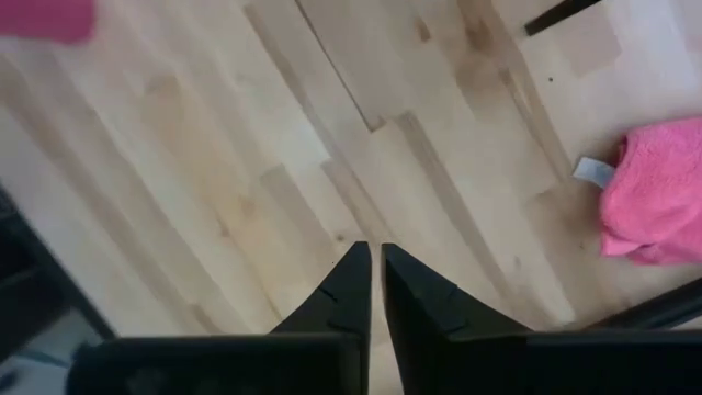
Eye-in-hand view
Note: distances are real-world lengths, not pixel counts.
Tell me how far it is between the spot at pixel <532, 77> and the spot at pixel <682, 33>. -> 12.3 cm
Tell me how far it is between the spot at pixel <409, 226> and the spot at pixel <281, 354>. -> 32.5 cm
Tell me how far it is between the spot at pixel <385, 139> and the spot at pixel <97, 323>. -> 38.7 cm
